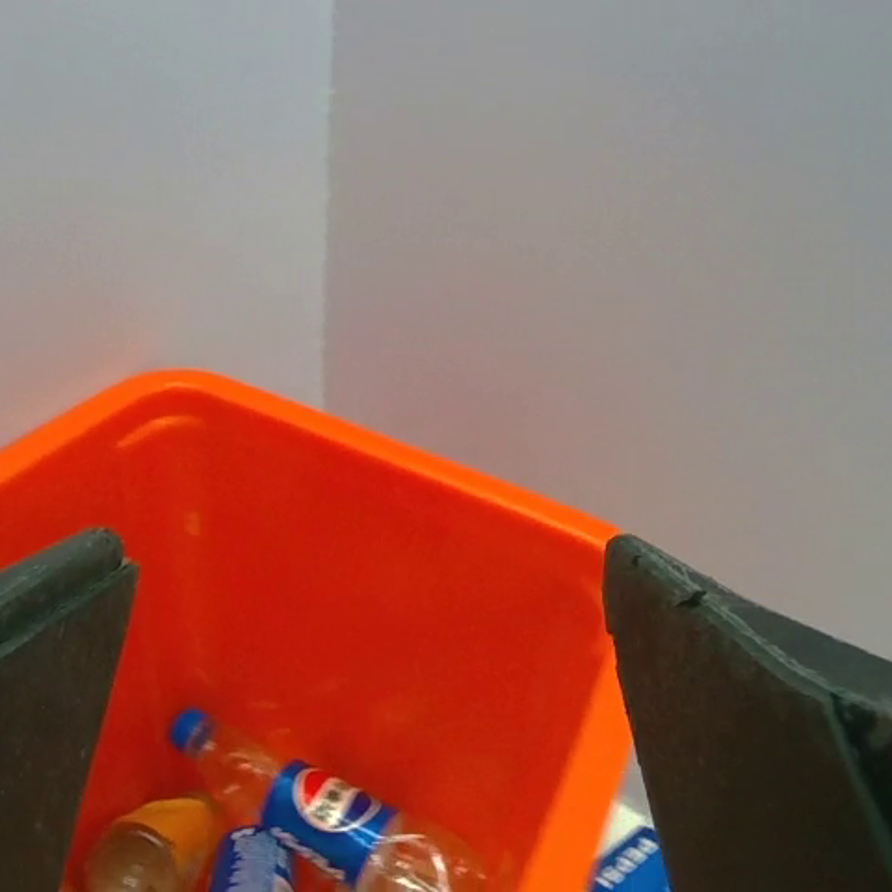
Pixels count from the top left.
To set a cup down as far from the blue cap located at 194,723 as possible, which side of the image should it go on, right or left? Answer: right
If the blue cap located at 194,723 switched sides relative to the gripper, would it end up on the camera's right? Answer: yes
